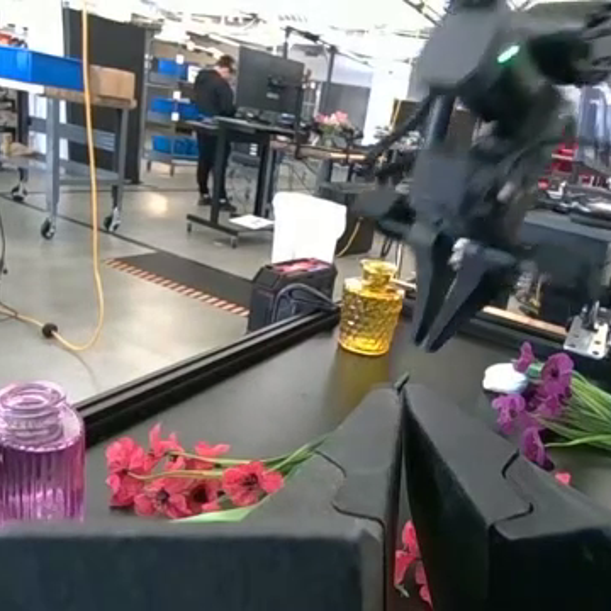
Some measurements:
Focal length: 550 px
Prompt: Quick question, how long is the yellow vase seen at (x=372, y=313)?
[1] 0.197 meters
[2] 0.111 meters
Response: [2] 0.111 meters

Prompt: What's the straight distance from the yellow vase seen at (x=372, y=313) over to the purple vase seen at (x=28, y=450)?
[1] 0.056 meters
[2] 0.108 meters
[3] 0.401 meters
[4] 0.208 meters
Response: [3] 0.401 meters

